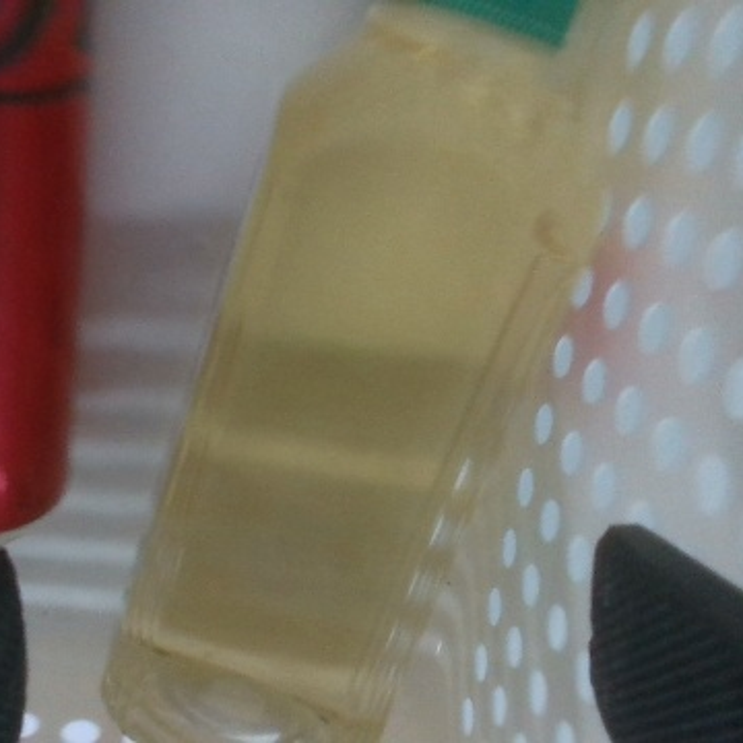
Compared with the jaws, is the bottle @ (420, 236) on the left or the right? right
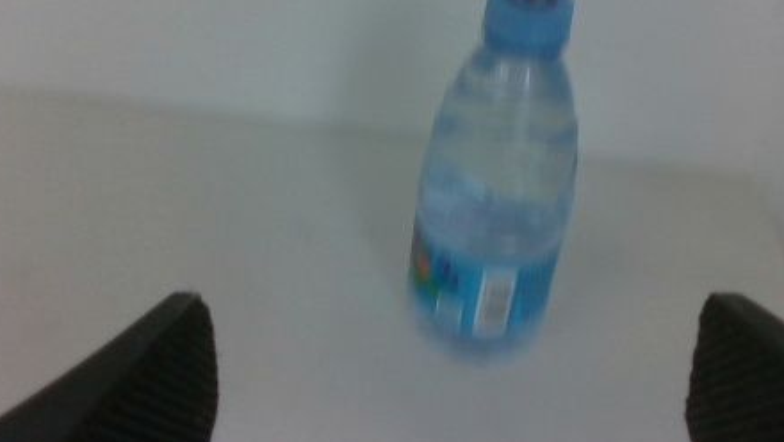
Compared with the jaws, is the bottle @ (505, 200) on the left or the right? right
